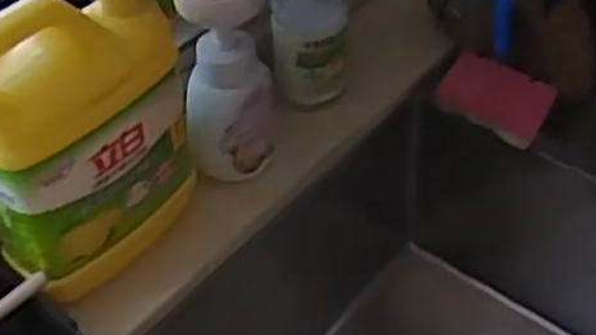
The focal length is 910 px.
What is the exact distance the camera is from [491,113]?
777mm

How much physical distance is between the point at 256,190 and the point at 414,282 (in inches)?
11.92

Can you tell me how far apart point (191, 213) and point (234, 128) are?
0.073 meters

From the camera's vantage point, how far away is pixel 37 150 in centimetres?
53.8

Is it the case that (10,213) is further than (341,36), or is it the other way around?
(341,36)

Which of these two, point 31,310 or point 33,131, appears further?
point 31,310

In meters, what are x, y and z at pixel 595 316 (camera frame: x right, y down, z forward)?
(0.275, 0.138, 0.837)

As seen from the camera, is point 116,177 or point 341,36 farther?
point 341,36

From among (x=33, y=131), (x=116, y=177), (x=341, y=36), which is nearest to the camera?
(x=33, y=131)

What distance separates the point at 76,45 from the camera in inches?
21.67

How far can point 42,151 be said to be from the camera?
0.541 m

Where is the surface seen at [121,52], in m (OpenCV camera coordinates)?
(-0.111, -0.072, 0.571)

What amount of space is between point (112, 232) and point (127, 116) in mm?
94

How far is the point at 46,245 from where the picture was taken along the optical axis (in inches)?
23.86

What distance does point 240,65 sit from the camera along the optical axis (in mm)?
679

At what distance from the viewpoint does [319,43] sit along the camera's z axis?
2.428 ft

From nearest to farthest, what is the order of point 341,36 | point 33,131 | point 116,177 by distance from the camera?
1. point 33,131
2. point 116,177
3. point 341,36

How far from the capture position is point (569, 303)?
0.844m

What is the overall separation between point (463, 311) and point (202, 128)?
0.422 metres

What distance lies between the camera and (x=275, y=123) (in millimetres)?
756

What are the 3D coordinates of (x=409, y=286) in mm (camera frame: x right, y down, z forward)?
(119, 126, 965)

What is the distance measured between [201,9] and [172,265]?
189mm

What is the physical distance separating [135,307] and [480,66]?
363 mm
